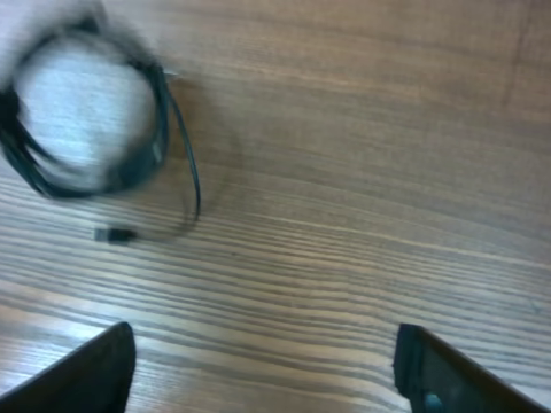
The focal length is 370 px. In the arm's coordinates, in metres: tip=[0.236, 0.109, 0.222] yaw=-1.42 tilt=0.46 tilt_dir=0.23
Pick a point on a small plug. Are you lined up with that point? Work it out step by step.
Small plug: at (114, 236)
Where the gripper would land: (282, 252)
Offset right in the image ≈ -0.153 m
Offset up in the image ≈ 0.012 m
Image right, in the arm's axes = (cos(yaw), sin(yaw)) = (cos(-1.42), sin(-1.42)) = (0.150, -0.989)
Image up, in the arm's axes = (-sin(yaw), cos(yaw)) = (0.989, 0.150)
Move = offset right × image right + offset up × image up = -0.153 × (0.150, -0.989) + 0.012 × (0.989, 0.150) = (-0.011, 0.153) m
Goal = tip + move = (0.236, 0.109) + (-0.011, 0.153) = (0.225, 0.262) m
Distance to move = √((-0.011)² + 0.153²) = 0.153 m
Lined up (within 0.02 m)? 0.153 ≥ 0.02, so no
